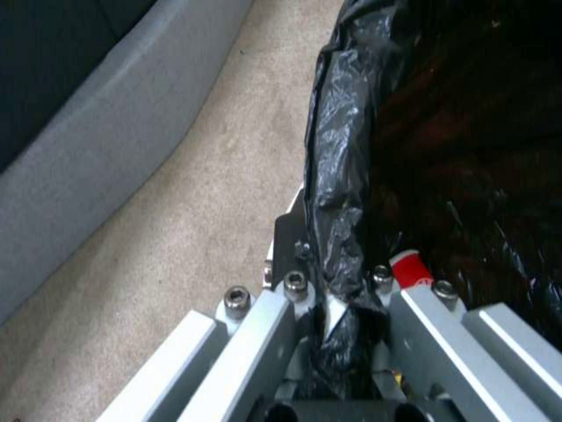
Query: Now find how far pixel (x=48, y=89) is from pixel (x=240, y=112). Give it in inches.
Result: 13.3 inches
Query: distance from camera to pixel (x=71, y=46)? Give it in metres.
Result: 0.389 metres
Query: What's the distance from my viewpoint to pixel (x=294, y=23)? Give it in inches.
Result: 29.5 inches
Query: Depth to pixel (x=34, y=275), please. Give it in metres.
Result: 0.476 metres
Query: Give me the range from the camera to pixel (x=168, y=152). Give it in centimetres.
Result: 59.0 centimetres
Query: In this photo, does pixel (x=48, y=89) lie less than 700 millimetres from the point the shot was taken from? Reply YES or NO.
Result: YES
